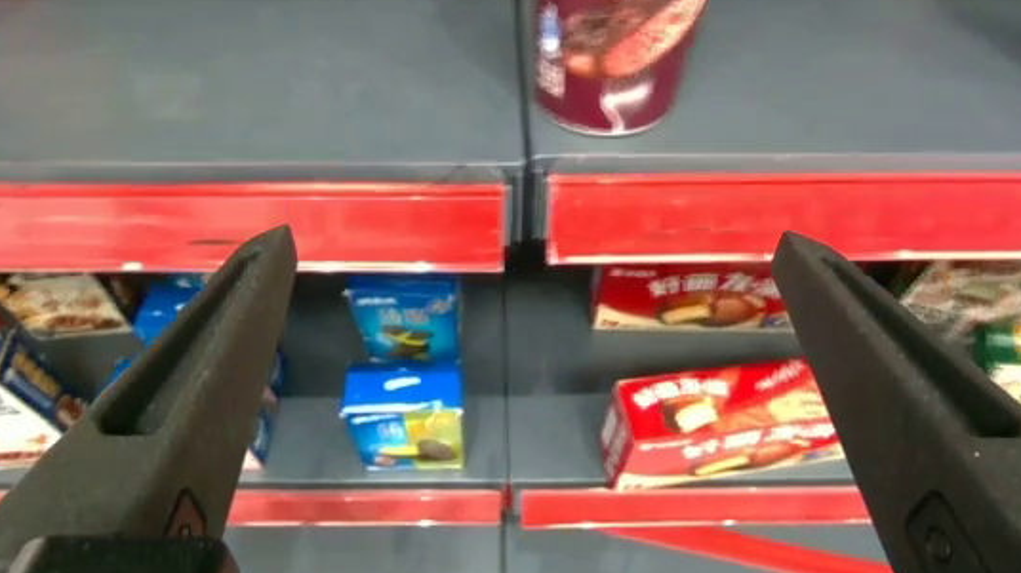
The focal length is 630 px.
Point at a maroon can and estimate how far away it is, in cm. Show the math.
Location: (621, 23)
Endpoints: (538, 28), (694, 31)
Apparent size = sqrt((694 - 538)^2 + (31 - 28)^2) = 156 px
Actual size: about 6.0 cm
Distance from the camera = focal length * actual size / apparent size = 630 * 6.0 / 156 = 24.2 cm
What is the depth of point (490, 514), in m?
0.578
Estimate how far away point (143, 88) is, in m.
0.298
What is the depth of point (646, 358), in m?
0.640
